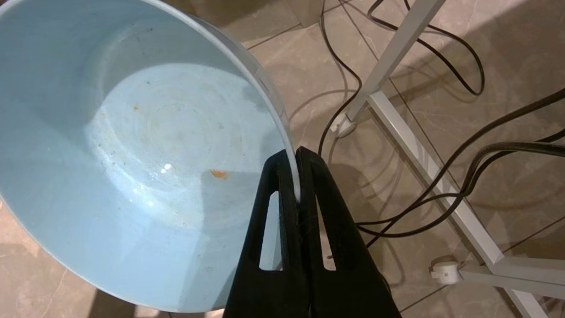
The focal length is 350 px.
<question>What's the z-distance of the spot at pixel (512, 280) from the camera?</question>
<answer>475 millimeters.</answer>
<question>If I drew a straight line from the spot at pixel (365, 120) to the spot at pixel (512, 280), how long would it be?</question>
<answer>376 millimeters.</answer>
<question>Give me the range from the camera to the spot at pixel (493, 96).</question>
<answer>746 millimeters.</answer>
<question>Guess how far the spot at pixel (554, 85) is from the lens.</question>
<answer>767 millimeters.</answer>
<question>I need to know: is the spot at pixel (465, 68) over 980 millimeters from the camera? Write 1 for yes and 0 for no.</question>
<answer>0</answer>
<question>distance camera the spot at pixel (365, 120)</question>
<answer>722 millimeters.</answer>
